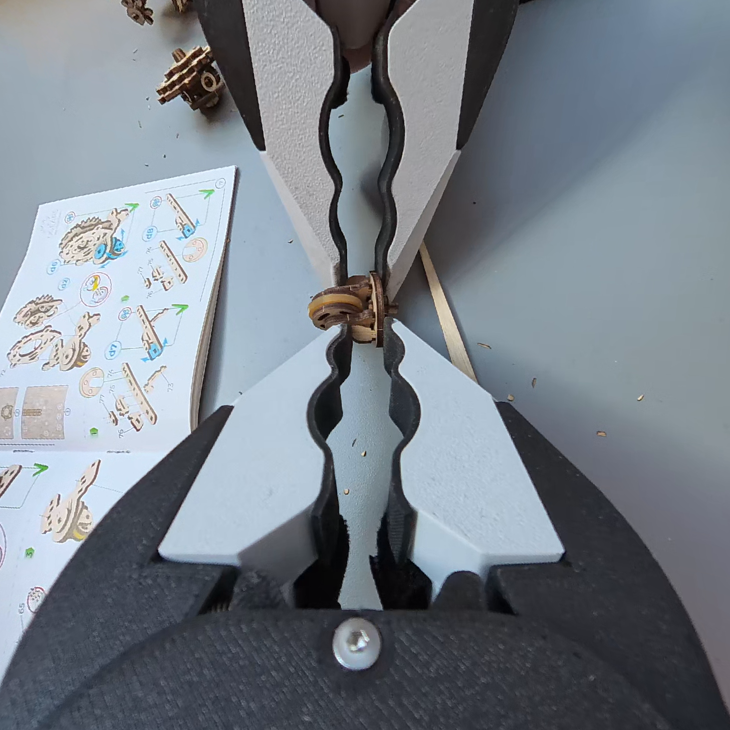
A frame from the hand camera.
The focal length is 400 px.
viewer distance to the surface at (606, 66) (inches) = 7.0
the flat wooden stick located at (445, 313) camera range (inches) = 6.4
greater camera distance (the open instruction booklet located at (96, 323), the grey table located at (617, 245)) = open instruction booklet
spatial distance the open instruction booklet located at (96, 323) to the flat wooden stick located at (445, 313) (inches) = 7.1
depth of the surface at (648, 362) (inches) = 5.5
the small wooden assembly located at (351, 311) farther than the surface at (277, 522) by (inches) = 3.3
the surface at (215, 202) distance from lens (inches) = 8.6
sensor-to-surface at (115, 630) distance (inches) = 2.2
